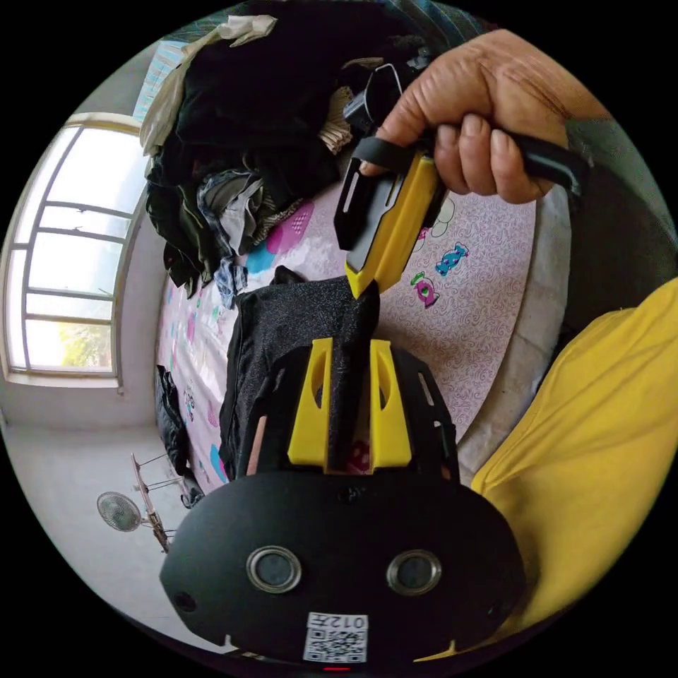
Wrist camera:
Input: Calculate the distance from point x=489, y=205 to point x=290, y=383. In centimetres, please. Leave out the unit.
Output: 27.8
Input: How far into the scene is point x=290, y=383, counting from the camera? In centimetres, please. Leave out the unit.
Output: 8.8
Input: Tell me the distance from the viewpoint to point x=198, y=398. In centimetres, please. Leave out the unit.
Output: 54.7
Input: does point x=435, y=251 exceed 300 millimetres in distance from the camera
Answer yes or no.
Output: No.
